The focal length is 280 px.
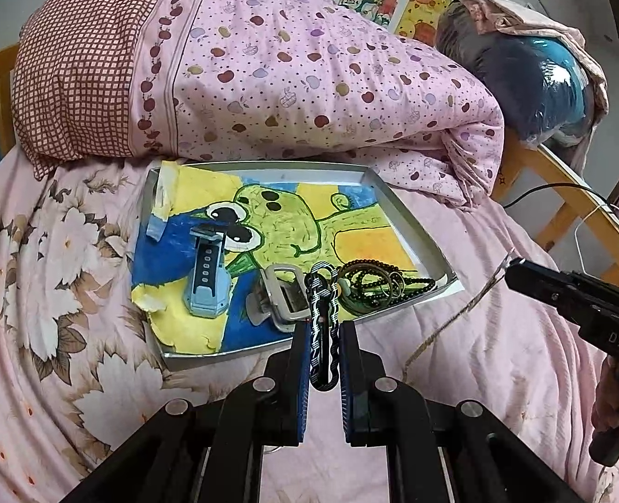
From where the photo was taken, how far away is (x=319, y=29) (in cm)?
32.5

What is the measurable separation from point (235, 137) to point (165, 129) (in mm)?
100

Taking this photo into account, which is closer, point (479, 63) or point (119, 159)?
point (119, 159)

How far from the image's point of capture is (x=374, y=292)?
31.7 cm

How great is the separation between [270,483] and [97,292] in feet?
0.746

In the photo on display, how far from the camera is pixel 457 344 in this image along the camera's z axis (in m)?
0.298

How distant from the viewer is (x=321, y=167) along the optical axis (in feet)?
1.412

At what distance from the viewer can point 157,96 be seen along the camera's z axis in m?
0.263

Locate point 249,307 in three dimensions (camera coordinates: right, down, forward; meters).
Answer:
(-0.057, 0.053, 0.261)

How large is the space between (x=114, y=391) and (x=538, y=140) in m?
0.808

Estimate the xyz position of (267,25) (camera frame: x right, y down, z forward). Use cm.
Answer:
(-6.3, -32.0, 30.3)

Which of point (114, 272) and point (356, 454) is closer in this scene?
point (356, 454)

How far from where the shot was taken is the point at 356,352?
95 millimetres

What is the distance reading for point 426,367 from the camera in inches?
10.50

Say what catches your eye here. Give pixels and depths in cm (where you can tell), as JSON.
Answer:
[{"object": "black-and-white striped carabiner clip", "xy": [323, 339], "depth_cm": 11.6}, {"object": "pink floral bedsheet", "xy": [43, 315]}, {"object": "grey buckle", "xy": [281, 296], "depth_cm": 24.5}, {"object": "wooden bed rail", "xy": [569, 204]}, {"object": "metal tray", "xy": [417, 219]}, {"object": "blue watch", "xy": [207, 269], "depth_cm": 21.9}]

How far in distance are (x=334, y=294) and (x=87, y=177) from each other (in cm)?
40.1

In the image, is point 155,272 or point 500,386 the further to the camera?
point 500,386

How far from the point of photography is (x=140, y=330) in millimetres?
208
